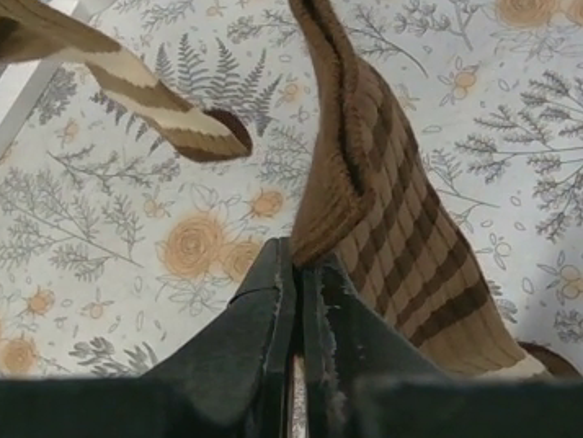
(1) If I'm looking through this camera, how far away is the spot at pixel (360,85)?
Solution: About 13.4 cm from the camera.
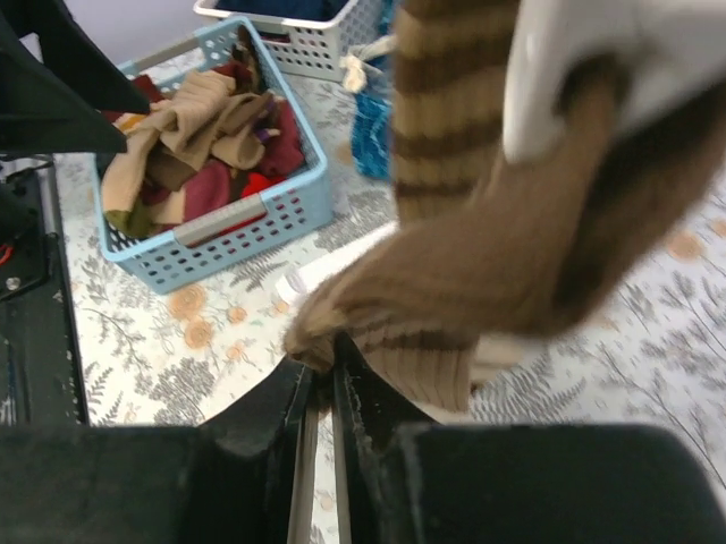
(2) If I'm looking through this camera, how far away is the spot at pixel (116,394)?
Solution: About 42.2 cm from the camera.
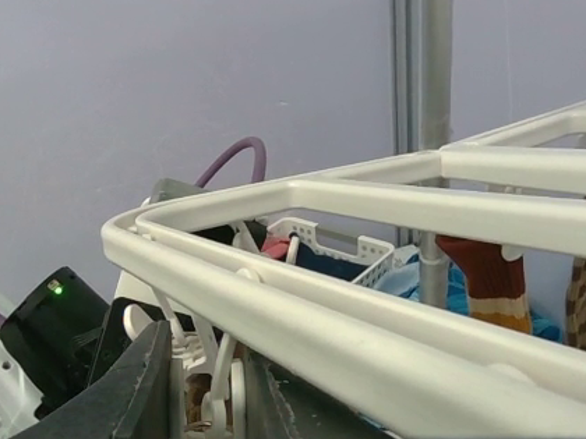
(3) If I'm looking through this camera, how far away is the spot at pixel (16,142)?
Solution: About 80.9 cm from the camera.
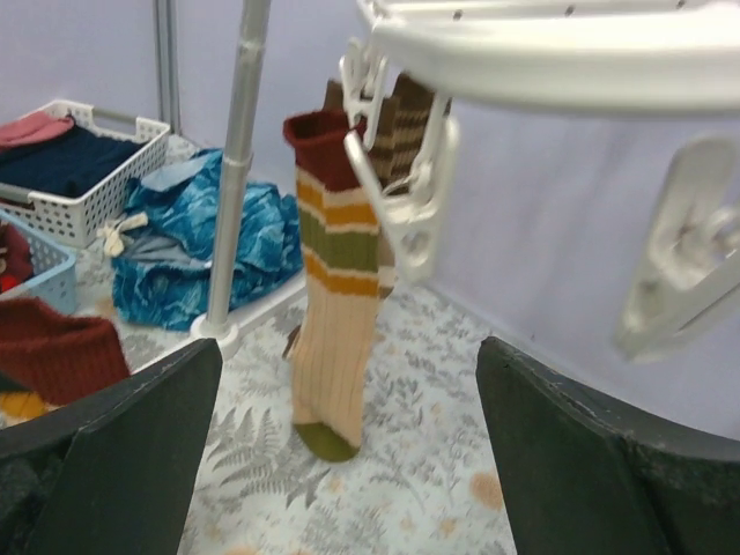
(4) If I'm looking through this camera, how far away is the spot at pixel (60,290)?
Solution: About 55.6 cm from the camera.
